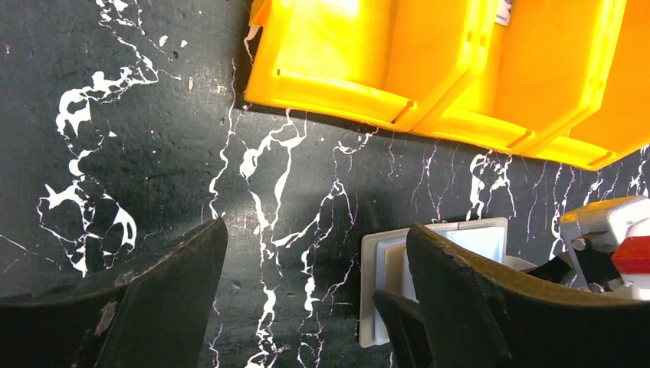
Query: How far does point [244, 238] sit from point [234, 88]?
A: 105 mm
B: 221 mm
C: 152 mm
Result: A: 105 mm
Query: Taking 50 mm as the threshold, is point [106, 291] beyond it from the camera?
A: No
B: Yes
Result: B: Yes
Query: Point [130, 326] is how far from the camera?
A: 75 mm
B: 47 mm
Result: A: 75 mm
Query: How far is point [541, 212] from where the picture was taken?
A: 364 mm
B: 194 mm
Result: A: 364 mm
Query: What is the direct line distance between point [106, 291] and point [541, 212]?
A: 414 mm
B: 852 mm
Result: A: 414 mm
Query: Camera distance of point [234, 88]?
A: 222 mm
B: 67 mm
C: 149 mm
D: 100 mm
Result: A: 222 mm
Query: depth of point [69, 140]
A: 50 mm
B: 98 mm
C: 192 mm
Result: C: 192 mm
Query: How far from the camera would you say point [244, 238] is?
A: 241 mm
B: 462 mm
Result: A: 241 mm
